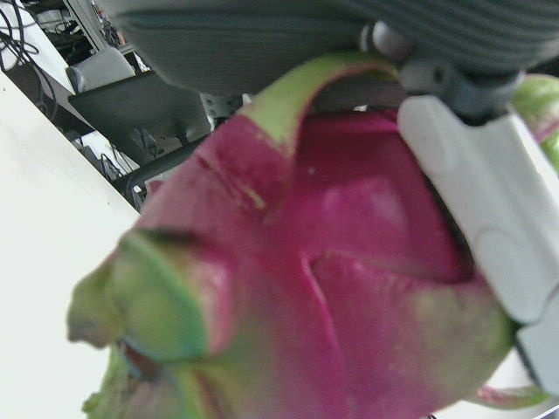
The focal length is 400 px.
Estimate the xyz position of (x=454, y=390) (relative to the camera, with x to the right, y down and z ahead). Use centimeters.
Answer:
(3.5, 3.7, 8.1)

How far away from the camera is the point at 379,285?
77 mm

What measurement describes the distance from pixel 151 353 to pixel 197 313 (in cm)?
1.3

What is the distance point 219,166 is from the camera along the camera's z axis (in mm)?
78

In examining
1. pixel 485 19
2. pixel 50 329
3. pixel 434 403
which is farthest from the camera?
pixel 50 329

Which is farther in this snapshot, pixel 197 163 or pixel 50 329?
pixel 50 329

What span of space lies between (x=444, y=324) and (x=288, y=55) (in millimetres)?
62

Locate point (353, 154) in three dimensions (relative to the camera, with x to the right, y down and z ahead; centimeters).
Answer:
(1.5, -1.1, 8.3)

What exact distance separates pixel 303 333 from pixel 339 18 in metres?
0.059

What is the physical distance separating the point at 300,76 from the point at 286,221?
0.097 feet

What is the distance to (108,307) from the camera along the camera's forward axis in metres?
0.078

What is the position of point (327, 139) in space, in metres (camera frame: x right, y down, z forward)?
(0.010, -0.014, 0.084)

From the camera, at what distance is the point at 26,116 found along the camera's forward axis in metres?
0.605

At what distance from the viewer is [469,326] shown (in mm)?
77

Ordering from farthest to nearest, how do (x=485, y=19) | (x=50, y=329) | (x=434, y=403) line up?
(x=50, y=329) > (x=434, y=403) > (x=485, y=19)

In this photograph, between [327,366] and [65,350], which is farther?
[65,350]

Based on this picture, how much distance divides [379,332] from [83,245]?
1.993ft

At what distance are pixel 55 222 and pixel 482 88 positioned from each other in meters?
0.583

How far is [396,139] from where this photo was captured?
0.278ft

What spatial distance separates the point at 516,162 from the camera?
0.223 feet

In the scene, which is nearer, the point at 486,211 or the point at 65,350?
the point at 486,211

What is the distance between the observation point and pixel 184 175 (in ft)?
0.267

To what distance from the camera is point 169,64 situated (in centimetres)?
9.1
